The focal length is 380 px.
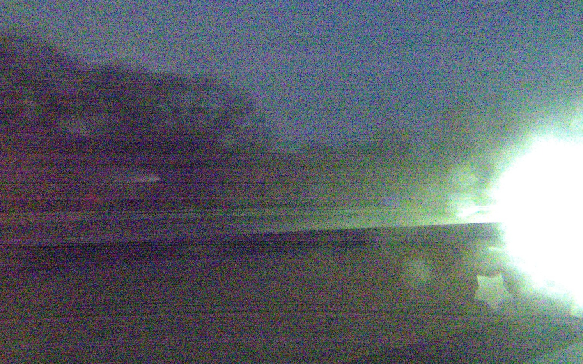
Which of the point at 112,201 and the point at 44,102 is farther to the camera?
the point at 44,102

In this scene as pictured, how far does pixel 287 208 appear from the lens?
29.4 metres

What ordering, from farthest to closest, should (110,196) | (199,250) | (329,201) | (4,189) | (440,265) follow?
(329,201), (110,196), (4,189), (199,250), (440,265)

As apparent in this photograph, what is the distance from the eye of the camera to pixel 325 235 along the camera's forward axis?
6.07 m

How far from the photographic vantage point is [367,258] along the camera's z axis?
12.8ft

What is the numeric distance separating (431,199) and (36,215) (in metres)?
35.0

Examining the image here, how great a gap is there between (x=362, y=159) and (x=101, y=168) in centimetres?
2208

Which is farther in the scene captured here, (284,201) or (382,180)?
(382,180)

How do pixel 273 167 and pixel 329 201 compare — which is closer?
pixel 273 167

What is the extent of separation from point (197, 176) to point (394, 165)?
19.9m

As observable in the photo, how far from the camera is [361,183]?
1421 inches

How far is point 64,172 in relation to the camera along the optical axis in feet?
76.8

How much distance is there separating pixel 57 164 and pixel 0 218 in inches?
166

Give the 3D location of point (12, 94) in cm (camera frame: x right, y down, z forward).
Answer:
(-2238, -677, 3083)

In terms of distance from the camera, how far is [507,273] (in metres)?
5.08

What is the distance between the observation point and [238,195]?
2971 centimetres

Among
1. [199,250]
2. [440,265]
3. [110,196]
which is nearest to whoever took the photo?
[440,265]

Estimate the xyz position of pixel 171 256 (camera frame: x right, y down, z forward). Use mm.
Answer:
(-1514, 905, 4820)

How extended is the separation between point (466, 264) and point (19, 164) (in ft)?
83.2

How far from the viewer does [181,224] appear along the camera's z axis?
21614 mm

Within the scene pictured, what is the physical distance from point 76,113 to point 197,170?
1398 cm

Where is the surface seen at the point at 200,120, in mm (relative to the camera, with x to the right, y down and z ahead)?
(-9227, -6021, 39138)

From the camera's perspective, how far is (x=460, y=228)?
773cm
